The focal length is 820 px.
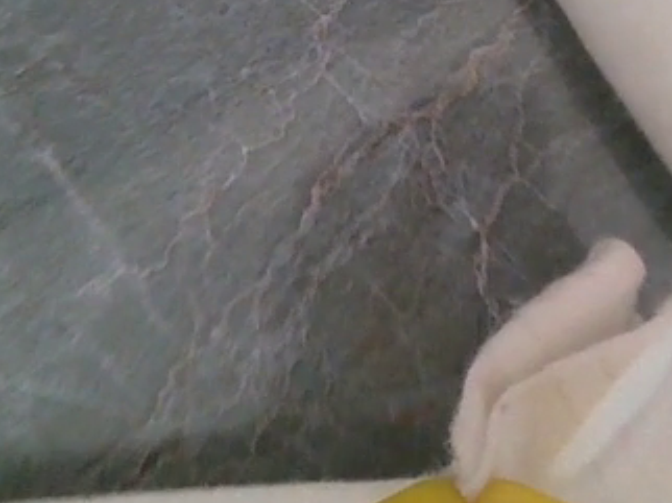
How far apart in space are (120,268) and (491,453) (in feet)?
0.202

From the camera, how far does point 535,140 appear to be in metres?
0.118

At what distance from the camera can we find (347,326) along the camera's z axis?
125 mm

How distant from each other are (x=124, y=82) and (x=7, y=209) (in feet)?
0.085

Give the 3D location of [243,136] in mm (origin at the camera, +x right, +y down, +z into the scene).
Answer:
(-13, -17, 124)

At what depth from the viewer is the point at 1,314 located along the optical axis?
0.132 m

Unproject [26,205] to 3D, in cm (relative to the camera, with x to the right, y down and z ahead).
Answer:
(-4.5, -0.7, 13.0)

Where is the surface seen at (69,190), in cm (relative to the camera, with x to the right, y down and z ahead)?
(-3.9, -0.9, 12.9)

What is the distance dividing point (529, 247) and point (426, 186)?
0.018 meters

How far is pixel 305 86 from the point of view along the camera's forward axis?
0.122m

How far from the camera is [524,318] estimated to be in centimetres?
11.7

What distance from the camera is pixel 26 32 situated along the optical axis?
0.127m

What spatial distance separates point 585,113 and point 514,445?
49mm

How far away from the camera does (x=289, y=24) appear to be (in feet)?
0.398

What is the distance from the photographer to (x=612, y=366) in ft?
0.362

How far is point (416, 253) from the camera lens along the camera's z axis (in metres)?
0.123

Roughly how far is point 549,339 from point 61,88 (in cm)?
8.0
